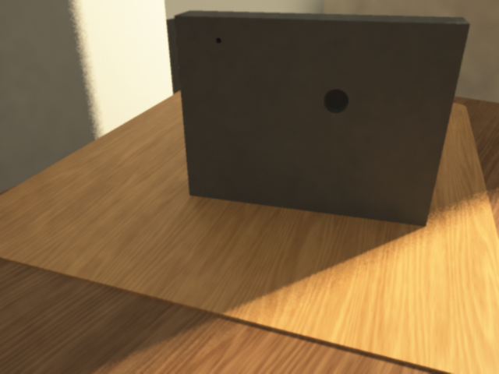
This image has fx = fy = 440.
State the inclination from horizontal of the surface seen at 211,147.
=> 90°
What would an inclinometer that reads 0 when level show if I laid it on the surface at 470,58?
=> 90°
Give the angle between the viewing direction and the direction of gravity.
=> 62°
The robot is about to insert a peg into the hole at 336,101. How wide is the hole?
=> 1.8 cm
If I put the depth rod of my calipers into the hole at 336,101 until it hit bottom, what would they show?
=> 1.1 cm
